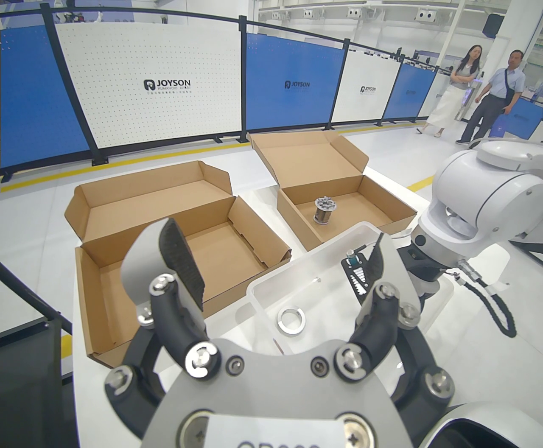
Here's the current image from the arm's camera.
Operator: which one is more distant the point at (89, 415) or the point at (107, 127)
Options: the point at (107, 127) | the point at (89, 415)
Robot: the point at (107, 127)
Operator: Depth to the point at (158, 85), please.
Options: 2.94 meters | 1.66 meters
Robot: 1.66 meters
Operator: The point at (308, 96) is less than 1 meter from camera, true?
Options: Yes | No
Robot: No
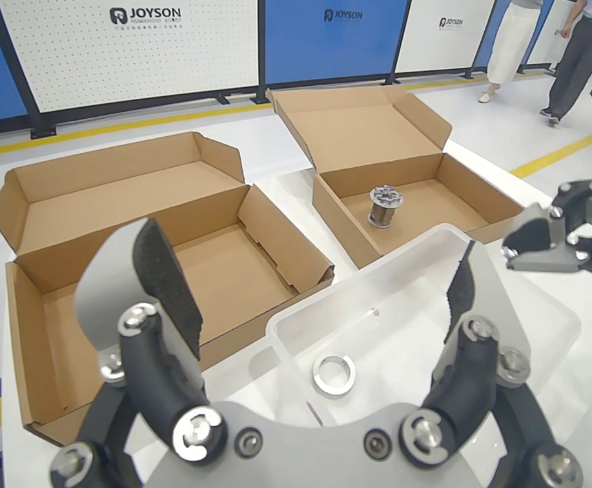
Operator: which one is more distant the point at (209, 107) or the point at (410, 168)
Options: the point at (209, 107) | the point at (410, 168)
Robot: the point at (209, 107)
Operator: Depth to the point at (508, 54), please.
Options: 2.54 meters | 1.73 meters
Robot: 2.54 meters
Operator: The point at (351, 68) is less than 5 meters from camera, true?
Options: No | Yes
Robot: Yes
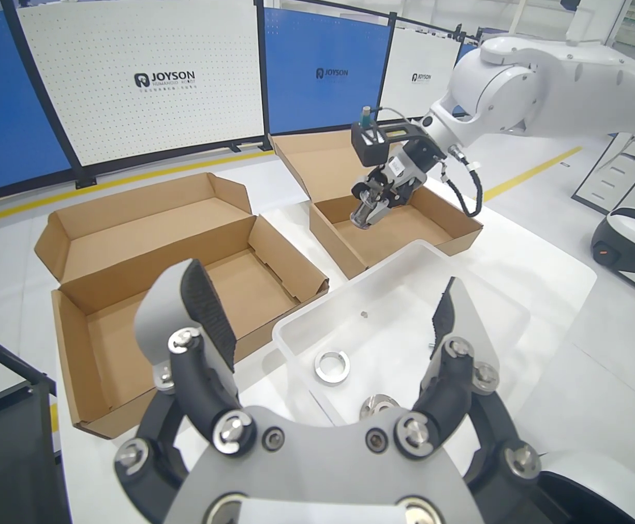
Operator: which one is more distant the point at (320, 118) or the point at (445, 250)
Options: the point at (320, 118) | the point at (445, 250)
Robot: the point at (320, 118)
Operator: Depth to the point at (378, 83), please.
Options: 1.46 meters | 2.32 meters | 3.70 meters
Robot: 2.32 meters
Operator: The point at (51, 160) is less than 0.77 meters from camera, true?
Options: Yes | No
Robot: No
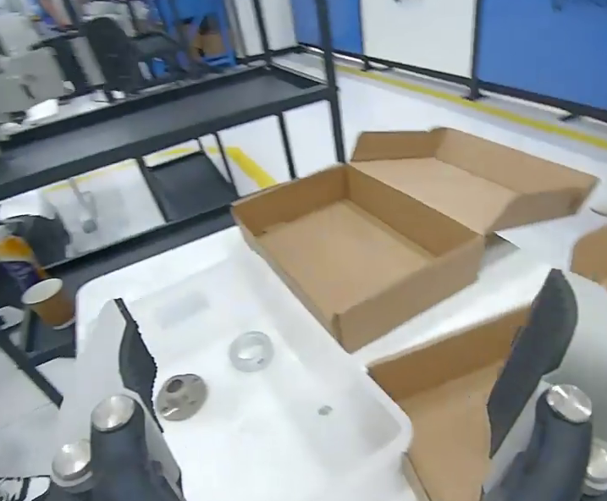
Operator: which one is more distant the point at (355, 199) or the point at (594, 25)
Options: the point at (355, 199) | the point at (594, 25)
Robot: the point at (594, 25)
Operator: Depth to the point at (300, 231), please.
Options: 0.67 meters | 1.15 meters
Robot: 0.67 meters
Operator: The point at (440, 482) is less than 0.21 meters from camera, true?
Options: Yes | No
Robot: No
